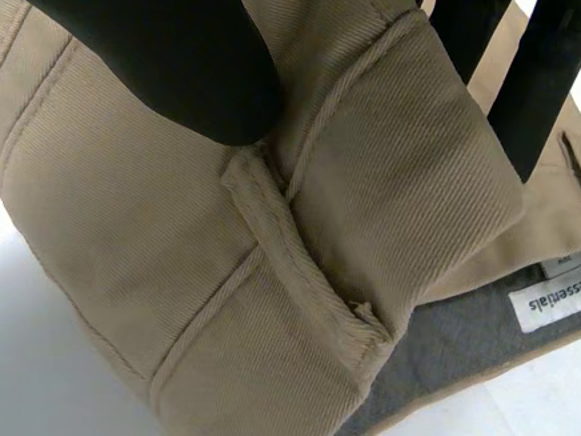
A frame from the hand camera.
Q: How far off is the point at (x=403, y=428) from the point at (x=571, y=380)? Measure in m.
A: 0.089m
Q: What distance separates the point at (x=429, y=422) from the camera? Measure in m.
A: 0.186m
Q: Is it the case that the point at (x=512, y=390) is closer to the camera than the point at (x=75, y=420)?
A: no
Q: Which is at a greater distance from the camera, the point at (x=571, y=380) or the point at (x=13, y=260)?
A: the point at (x=571, y=380)
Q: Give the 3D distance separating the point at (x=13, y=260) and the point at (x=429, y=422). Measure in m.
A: 0.154m
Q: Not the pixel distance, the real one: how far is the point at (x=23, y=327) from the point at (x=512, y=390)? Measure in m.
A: 0.179m
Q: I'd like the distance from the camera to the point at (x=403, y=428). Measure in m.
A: 0.182m
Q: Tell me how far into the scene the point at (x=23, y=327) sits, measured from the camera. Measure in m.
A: 0.182m
